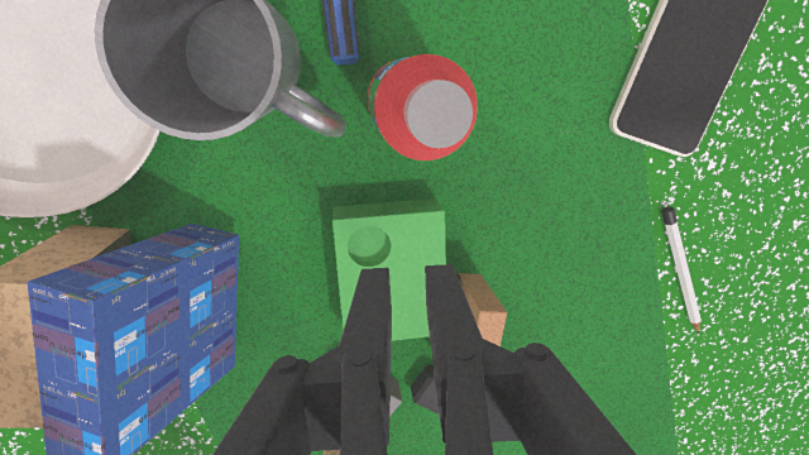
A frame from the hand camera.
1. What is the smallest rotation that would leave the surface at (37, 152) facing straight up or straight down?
0°
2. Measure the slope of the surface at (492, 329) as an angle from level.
0°
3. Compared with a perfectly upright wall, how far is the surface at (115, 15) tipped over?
0°
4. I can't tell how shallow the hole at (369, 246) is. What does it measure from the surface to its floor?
1 centimeter
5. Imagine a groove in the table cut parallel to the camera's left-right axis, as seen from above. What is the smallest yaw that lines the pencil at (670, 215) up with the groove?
66°
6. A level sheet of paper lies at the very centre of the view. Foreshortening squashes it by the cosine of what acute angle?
20°
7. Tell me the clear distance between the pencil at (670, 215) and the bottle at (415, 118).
19 centimeters
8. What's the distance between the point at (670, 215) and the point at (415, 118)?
25 centimeters
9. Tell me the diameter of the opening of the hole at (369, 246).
3 centimeters
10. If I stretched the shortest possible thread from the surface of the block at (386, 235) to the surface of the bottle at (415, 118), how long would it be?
4 centimeters
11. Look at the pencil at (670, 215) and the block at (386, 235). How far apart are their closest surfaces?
18 centimeters
